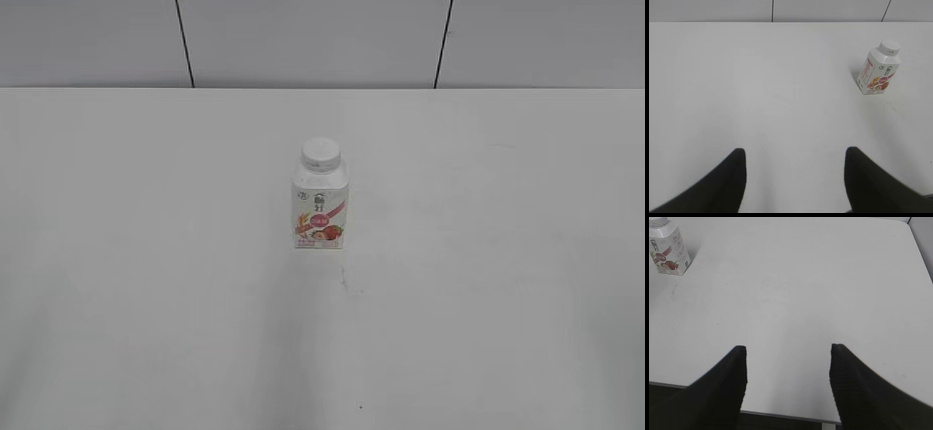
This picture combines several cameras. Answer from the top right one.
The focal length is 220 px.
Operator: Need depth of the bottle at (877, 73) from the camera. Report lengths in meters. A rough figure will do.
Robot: Around 0.46 m.
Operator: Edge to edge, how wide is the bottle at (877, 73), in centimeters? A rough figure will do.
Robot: 6 cm or so.
